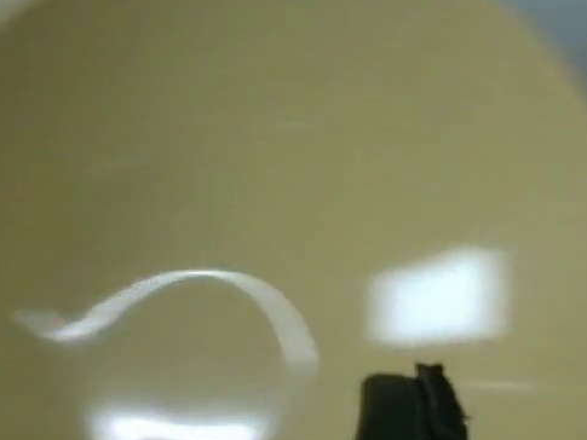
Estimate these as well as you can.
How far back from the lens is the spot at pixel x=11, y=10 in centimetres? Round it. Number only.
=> 26
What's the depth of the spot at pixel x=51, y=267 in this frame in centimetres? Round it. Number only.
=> 32
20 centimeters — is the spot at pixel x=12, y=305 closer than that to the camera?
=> no
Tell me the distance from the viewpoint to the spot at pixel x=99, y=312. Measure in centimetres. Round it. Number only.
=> 34
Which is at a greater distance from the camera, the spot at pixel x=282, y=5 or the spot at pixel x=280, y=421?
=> spot at pixel x=280, y=421
